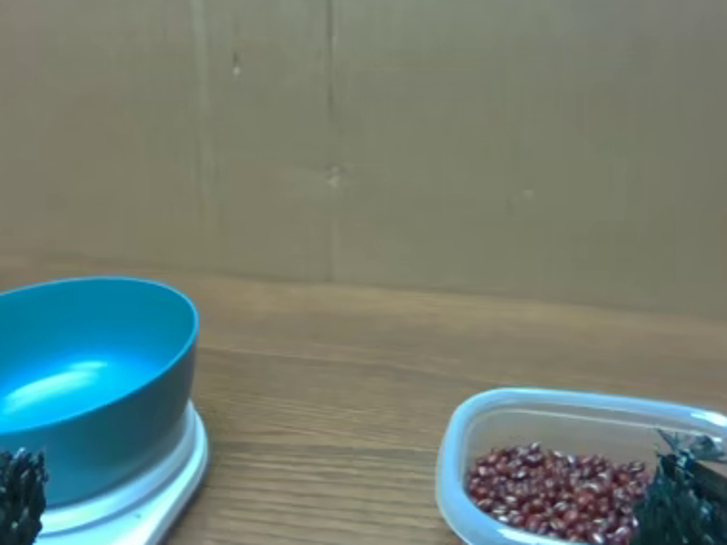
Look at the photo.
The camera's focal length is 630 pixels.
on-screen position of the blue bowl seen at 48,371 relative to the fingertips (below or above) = above
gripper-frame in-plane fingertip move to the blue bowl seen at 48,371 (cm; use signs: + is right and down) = [-20.1, 16.9]
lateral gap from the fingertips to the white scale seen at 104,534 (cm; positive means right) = -12.6
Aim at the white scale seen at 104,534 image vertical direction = down
